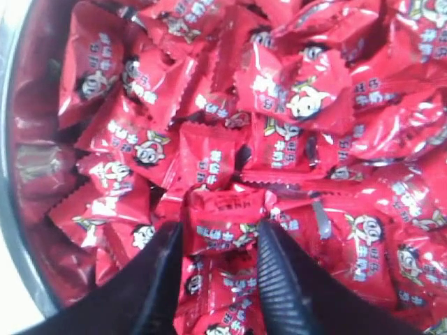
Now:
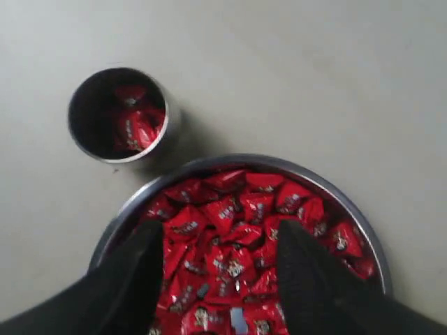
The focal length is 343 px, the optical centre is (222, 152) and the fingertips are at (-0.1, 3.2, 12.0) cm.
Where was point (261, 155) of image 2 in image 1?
out of view
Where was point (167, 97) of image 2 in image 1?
out of view
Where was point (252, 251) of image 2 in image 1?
[350, 66]
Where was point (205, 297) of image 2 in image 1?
[246, 170]
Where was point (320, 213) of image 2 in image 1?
out of view
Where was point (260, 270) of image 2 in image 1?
[369, 111]
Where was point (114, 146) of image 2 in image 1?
out of view
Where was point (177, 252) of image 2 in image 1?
[178, 79]
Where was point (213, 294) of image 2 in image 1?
[261, 163]
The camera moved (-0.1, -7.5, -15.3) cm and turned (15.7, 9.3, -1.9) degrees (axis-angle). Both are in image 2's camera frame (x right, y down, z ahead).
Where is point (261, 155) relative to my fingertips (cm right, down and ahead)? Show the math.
Match in image 1: out of view, so can't triangulate
Depth ≈ 26.5 cm
Right of the camera = (x − centre x) × depth / focal length = (261 − 222) × 26.5 / 343 = 3.0 cm
Down from the camera = (y − centre y) × depth / focal length = (155 − 152) × 26.5 / 343 = 0.2 cm
Offset = (right, down, depth) − fingertips = (3.0, 0.2, 26.5) − (-0.1, 3.2, 12.0) = (3.1, -3.0, 14.5) cm
Between the fingers? no
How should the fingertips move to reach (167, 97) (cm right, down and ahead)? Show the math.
Match in image 1: out of view, so can't triangulate
Depth ≈ 23.5 cm
Right of the camera = (x − centre x) × depth / focal length = (167 − 222) × 23.5 / 343 = -3.8 cm
Down from the camera = (y − centre y) × depth / focal length = (97 − 152) × 23.5 / 343 = -3.8 cm
Offset = (right, down, depth) − fingertips = (-3.8, -3.8, 23.5) − (-0.1, 3.2, 12.0) = (-3.7, -7.0, 11.5) cm
Between the fingers? no
